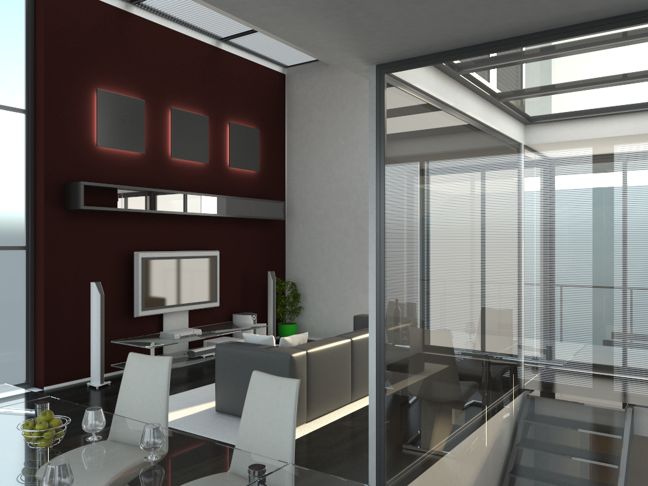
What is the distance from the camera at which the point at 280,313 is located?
9004 millimetres

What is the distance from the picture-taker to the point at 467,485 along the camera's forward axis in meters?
3.13

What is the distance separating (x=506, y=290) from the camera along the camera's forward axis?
3007mm

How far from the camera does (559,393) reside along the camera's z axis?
2.85 meters

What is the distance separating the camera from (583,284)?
2794mm

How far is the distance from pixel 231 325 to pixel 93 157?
2938 mm

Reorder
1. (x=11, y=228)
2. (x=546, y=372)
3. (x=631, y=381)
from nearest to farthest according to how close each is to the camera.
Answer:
1. (x=631, y=381)
2. (x=546, y=372)
3. (x=11, y=228)

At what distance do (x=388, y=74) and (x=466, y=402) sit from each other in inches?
77.7

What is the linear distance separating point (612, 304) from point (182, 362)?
535cm

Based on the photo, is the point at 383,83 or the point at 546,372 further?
the point at 383,83

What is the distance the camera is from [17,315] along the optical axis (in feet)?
20.0

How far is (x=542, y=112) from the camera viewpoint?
2904 mm

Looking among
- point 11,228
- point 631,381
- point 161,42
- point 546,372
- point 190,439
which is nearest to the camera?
point 190,439

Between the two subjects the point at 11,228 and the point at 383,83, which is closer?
the point at 383,83

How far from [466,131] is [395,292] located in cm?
102

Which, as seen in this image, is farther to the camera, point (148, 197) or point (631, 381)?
point (148, 197)

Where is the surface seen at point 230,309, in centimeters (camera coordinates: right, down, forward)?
(-142, 101, 853)

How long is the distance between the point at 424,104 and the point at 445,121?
0.17 metres

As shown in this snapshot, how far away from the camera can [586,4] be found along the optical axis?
258 cm

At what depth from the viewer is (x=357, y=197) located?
882 centimetres

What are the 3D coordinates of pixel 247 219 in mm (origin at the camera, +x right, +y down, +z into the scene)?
(-1201, -364, 8841)

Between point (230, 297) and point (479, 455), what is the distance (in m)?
5.90

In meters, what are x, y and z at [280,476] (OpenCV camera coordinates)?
(-0.16, 0.87, 2.08)
